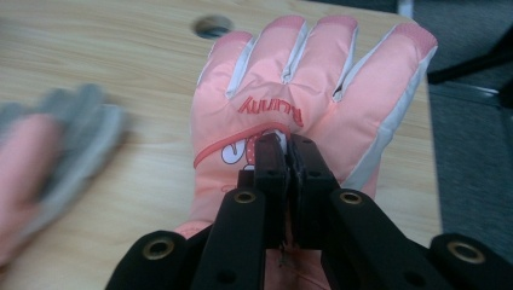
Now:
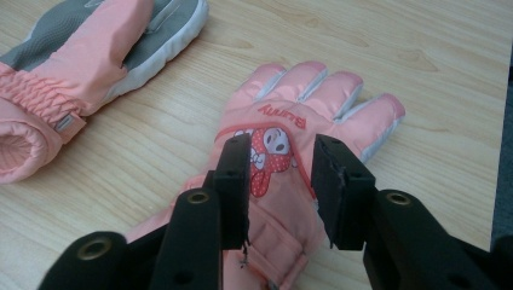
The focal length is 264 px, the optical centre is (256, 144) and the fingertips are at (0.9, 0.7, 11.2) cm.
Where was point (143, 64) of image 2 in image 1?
[61, 191]
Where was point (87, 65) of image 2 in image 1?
out of view
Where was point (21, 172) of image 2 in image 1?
out of view
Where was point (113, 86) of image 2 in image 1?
[23, 229]
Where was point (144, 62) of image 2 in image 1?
[60, 190]
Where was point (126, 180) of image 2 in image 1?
out of view
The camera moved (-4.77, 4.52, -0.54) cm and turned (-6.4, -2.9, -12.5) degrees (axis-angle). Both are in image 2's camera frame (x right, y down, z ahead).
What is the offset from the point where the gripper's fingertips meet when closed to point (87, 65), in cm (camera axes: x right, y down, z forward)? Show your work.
Same point in image 1: out of view, so can't triangulate
Depth by eye ≈ 17.2 cm
Right of the camera = (x - centre x) × depth / focal length = (87 - 256) × 17.2 / 264 = -11.0 cm
Down from the camera = (y - centre y) × depth / focal length = (65 - 144) × 17.2 / 264 = -5.1 cm
From the fingertips = (right, down, depth) - fingertips = (-11.0, -5.1, 17.2) - (0.9, 0.7, 11.2) = (-11.9, -5.8, 6.0) cm
Between the fingers? no
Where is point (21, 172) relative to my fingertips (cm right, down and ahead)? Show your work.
Same point in image 1: out of view, so can't triangulate
Depth by eye ≈ 15.9 cm
Right of the camera = (x - centre x) × depth / focal length = (21 - 256) × 15.9 / 264 = -14.2 cm
Down from the camera = (y - centre y) × depth / focal length = (172 - 144) × 15.9 / 264 = 1.7 cm
From the fingertips = (right, down, depth) - fingertips = (-14.2, 1.7, 15.9) - (0.9, 0.7, 11.2) = (-15.1, 1.0, 4.7) cm
Between the fingers? no
